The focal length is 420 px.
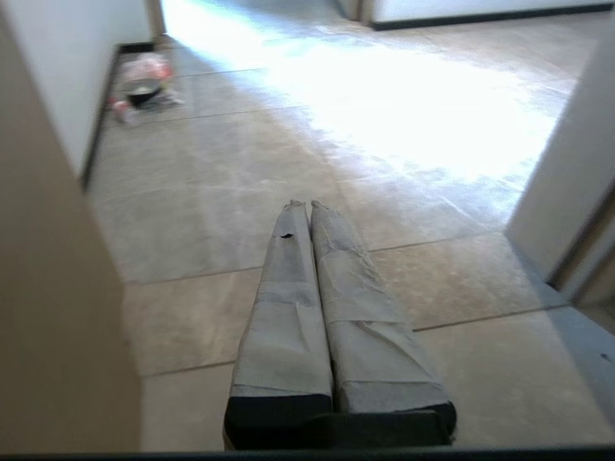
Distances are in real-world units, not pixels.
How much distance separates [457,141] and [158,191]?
102.1 centimetres

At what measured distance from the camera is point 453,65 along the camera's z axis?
6.607 ft

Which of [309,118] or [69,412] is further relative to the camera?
[309,118]

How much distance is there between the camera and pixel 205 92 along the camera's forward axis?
175.6 centimetres

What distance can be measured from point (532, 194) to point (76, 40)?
1.450 meters

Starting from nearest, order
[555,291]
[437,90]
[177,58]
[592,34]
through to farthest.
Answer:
1. [555,291]
2. [437,90]
3. [177,58]
4. [592,34]

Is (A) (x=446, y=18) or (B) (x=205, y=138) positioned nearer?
(B) (x=205, y=138)

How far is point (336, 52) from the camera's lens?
2.111 metres

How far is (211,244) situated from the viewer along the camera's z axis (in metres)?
1.087

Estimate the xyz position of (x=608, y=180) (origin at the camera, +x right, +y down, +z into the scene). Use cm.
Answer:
(56.4, -9.5, 83.8)

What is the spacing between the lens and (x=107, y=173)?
51.61 inches

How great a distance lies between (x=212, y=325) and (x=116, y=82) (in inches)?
55.44

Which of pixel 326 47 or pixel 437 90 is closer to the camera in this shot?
pixel 437 90

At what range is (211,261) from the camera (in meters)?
1.039

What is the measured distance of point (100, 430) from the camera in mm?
533

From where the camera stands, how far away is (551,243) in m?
0.995

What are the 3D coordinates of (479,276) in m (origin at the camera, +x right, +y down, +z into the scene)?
(0.409, 0.110, 1.040)

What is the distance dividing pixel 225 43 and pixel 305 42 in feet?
1.373

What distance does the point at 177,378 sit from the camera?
0.806 metres

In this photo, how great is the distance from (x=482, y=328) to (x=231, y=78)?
4.871ft

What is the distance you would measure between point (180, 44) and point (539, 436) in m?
2.239

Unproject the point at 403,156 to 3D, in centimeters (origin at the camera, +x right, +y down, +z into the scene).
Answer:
(31.5, -24.5, 142.5)

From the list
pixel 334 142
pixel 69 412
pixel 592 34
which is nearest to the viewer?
pixel 69 412
